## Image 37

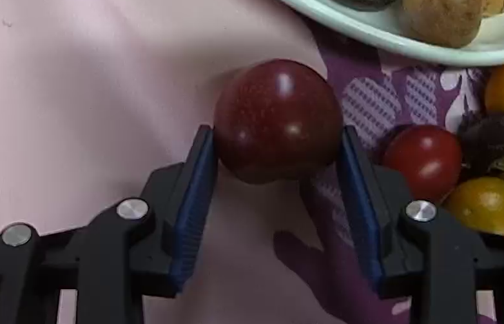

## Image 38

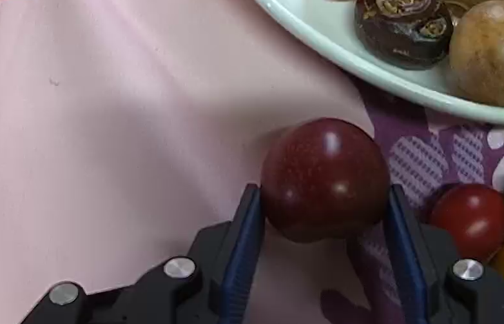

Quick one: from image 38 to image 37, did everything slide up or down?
up

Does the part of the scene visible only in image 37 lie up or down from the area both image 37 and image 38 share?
down

